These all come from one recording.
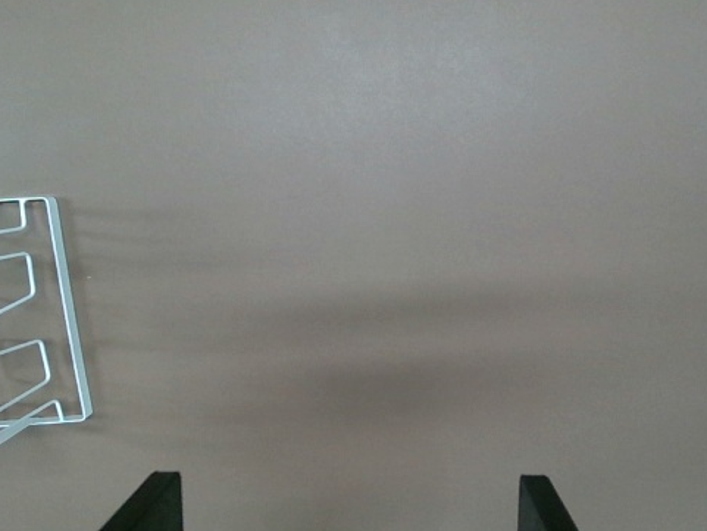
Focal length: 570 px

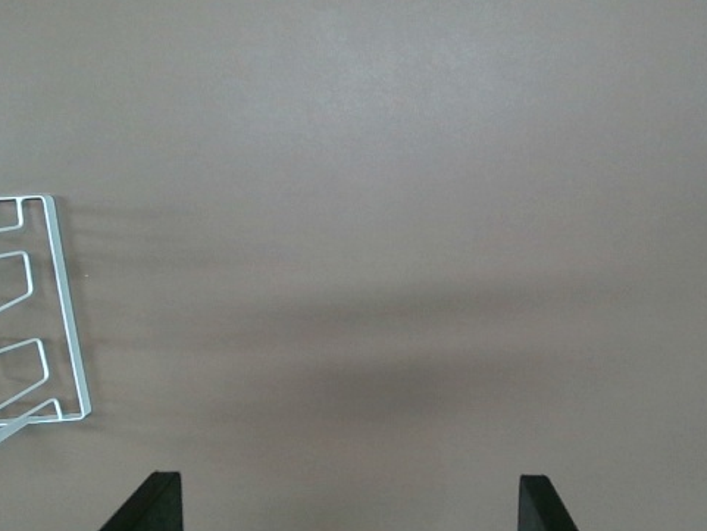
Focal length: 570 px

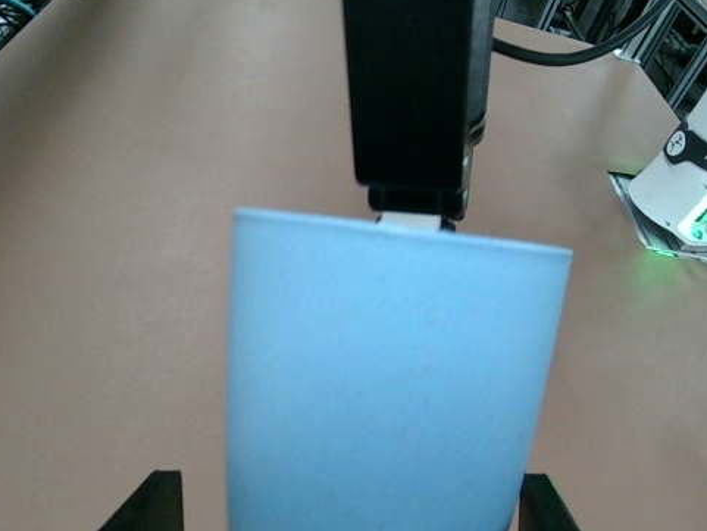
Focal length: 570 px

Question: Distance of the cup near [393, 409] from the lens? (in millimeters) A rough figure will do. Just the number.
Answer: 131

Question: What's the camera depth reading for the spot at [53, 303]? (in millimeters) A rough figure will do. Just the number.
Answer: 544

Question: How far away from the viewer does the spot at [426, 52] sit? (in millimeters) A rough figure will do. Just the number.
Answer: 193

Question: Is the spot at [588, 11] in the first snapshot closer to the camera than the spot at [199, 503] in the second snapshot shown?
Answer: yes

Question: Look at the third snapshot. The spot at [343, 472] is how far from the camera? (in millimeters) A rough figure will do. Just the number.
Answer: 137

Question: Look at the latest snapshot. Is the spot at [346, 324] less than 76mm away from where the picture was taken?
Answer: no

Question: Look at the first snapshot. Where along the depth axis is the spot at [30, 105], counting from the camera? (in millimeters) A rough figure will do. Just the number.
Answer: 553

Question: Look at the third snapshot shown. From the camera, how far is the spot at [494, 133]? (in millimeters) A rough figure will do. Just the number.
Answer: 1001

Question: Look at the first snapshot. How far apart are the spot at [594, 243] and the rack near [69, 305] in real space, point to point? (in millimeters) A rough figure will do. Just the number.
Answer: 517

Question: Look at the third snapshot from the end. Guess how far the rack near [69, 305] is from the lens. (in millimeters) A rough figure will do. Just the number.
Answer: 583

